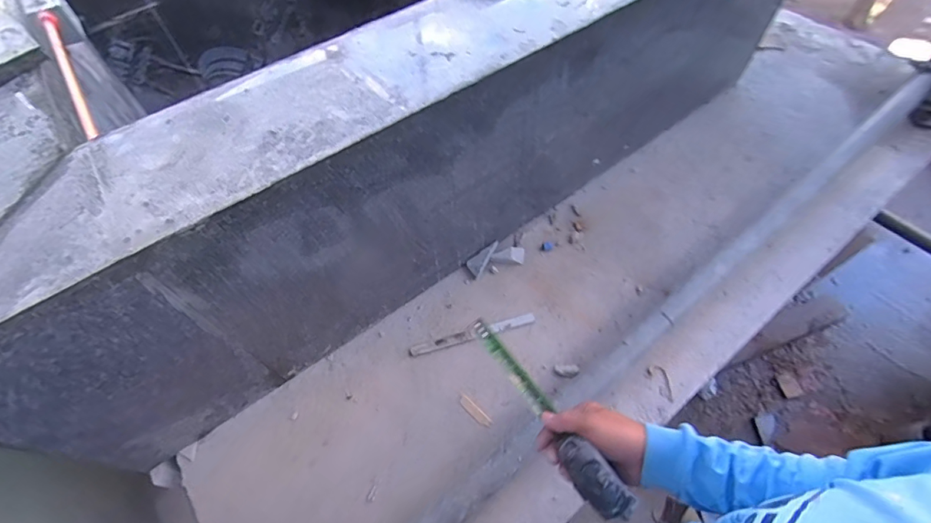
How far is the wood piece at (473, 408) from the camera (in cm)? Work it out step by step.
Edge pixels: (460, 396), (490, 426)
True size ≈ 7.0 cm
Apparent size = √((490 − 460)² + (426 − 396)²) = 42 px
Focal length ≈ 430 px
Distance from the camera = focal length × true size / apparent size = 430 × 7.0 / 42 = 71.7 cm
